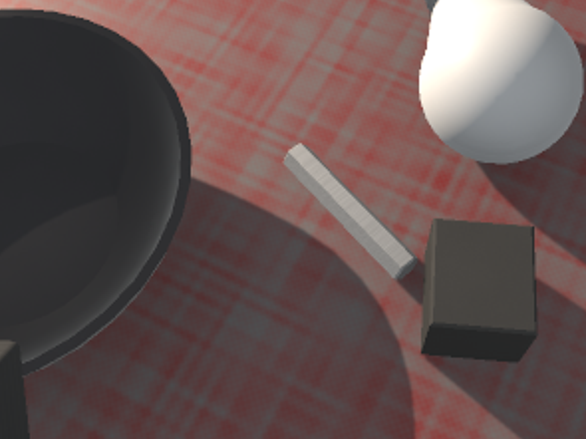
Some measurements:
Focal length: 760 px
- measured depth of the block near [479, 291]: 193mm
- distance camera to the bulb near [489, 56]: 202mm
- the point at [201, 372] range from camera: 215mm
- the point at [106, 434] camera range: 209mm
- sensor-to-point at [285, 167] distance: 243mm
